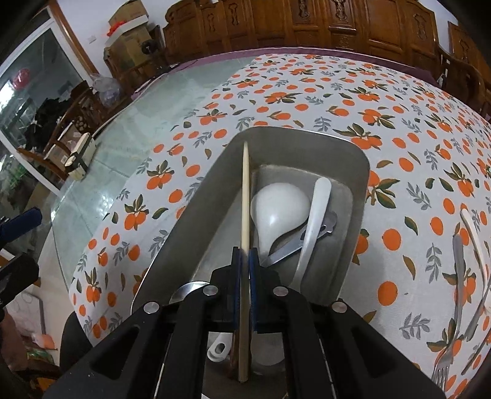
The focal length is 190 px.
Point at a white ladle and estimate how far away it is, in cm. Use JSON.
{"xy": [279, 209], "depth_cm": 15.1}
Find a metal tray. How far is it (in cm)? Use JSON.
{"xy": [344, 144], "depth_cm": 13.4}
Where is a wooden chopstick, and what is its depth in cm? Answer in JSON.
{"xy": [245, 196], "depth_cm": 15.6}
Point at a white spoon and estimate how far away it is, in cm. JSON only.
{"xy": [316, 221], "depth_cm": 14.0}
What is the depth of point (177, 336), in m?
0.050
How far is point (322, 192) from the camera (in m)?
0.144
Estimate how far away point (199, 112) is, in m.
0.331
